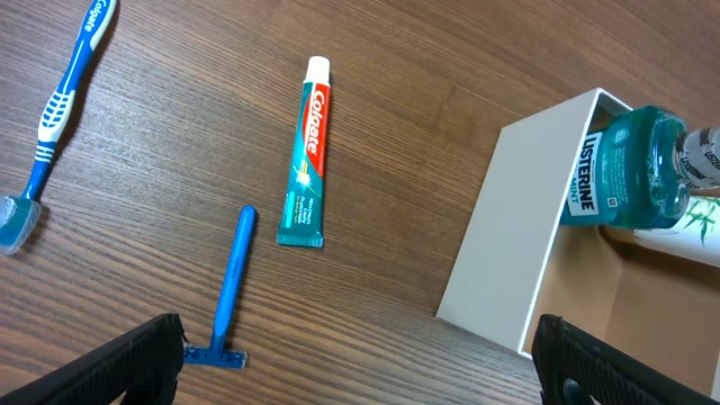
how far from the toothpaste at (300, 223) are the gripper tips right now
I need it in centimeters.
18.1 centimetres.
Compared with the jaws, is the blue toothbrush at (20, 208) on the left or the right?
Left.
To reach the blue bottle at (646, 162), how far do I go left or right, up or down, forward or back, in centimeters?
Right: 16.7 centimetres; up: 0.1 centimetres; forward: 13.0 centimetres.
Measured only along the gripper's pointing direction, how far away from the fingertips is the blue toothbrush at (20, 208), in centimeters?
12.6 centimetres.
